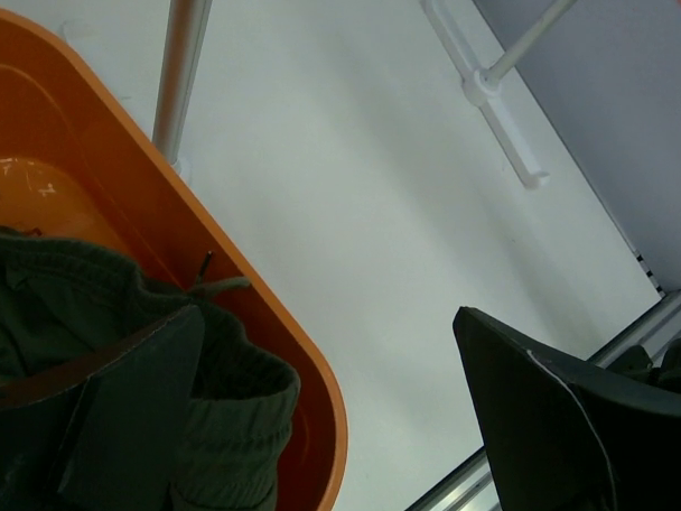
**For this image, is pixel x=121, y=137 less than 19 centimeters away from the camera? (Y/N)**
N.

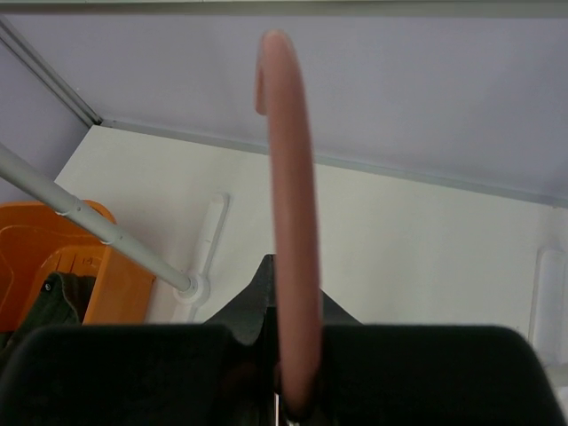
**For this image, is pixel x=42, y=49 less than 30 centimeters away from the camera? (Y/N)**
N.

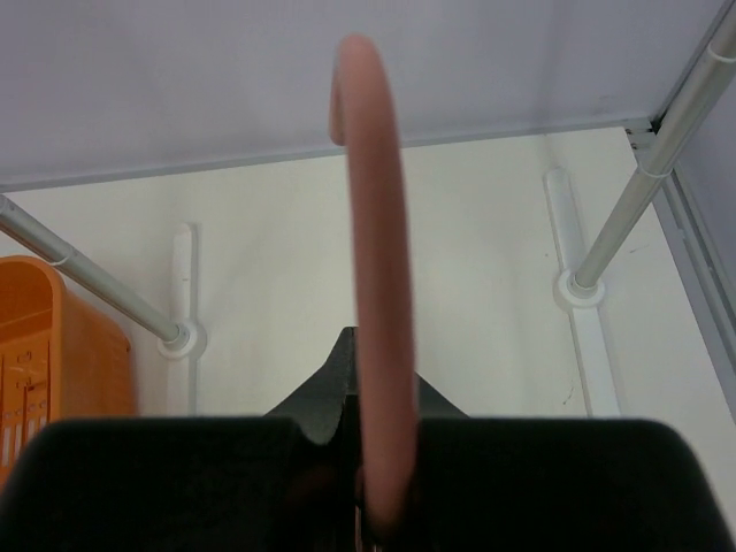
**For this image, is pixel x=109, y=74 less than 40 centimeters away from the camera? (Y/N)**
N.

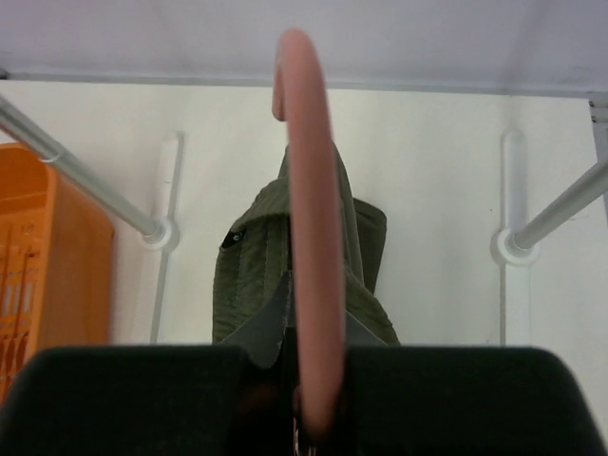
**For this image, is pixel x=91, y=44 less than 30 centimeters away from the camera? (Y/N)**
N.

